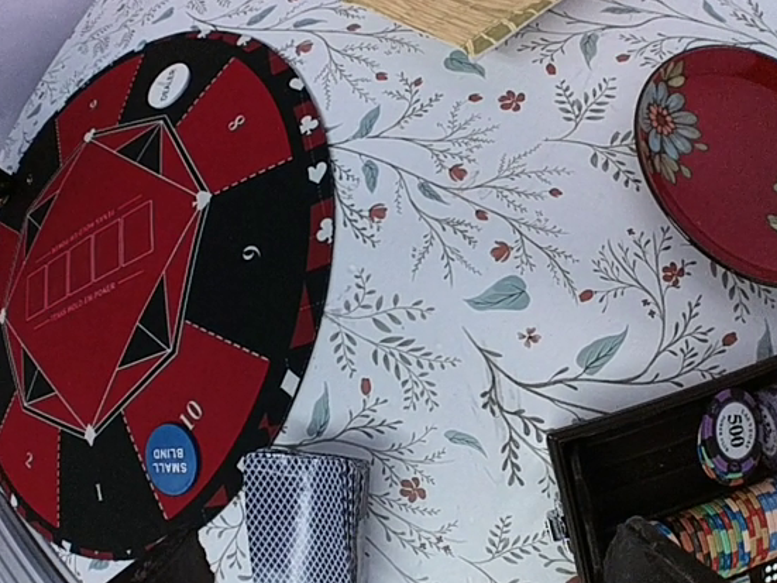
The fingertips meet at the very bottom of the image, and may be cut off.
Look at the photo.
Check the distance from my fingertips to the blue round button. Answer in cm. 24.7cm in a straight line.
Report the horizontal and vertical correction that brings the gripper in line with the dark-red flowered plate @ [743, 144]. Answer in cm. 20.1cm to the right and 8.1cm up in the gripper's own frame.
Along the approach axis, how far is the dark-red flowered plate @ [743, 144] ahead of the jaws? Answer in cm. About 18.0cm along the axis.
